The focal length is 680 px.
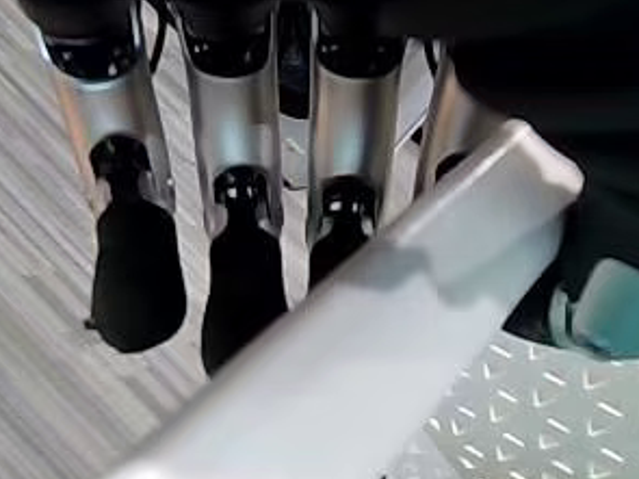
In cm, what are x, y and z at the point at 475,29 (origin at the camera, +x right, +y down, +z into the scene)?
(1.5, -2.0, 6.8)

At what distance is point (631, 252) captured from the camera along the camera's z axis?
90mm

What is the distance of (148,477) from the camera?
6.7 cm

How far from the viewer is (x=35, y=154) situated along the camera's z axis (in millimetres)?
1475

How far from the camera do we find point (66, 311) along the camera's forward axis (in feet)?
3.790

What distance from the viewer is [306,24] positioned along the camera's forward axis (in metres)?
0.216

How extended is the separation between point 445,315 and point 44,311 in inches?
44.74

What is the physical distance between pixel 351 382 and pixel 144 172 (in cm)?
7.2

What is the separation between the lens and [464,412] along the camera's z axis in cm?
26.8

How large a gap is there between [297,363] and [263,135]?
7.2cm

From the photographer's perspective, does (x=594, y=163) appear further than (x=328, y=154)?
No

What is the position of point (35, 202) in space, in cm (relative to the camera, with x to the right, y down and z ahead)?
(-55.7, -7.0, 134.4)

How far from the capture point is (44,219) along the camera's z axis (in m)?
1.315

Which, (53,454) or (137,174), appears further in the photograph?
(53,454)

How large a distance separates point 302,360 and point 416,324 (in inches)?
0.67

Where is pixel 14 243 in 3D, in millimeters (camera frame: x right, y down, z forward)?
(-541, 9, 1203)

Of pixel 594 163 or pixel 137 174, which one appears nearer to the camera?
pixel 594 163

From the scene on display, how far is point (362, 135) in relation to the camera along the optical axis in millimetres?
121

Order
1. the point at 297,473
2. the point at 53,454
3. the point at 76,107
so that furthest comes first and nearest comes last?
the point at 53,454
the point at 76,107
the point at 297,473

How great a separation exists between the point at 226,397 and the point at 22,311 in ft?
3.664

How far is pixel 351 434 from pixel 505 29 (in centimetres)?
4.6

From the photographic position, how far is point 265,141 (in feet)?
0.463

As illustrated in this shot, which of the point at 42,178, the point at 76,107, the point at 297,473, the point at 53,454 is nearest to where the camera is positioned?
the point at 297,473
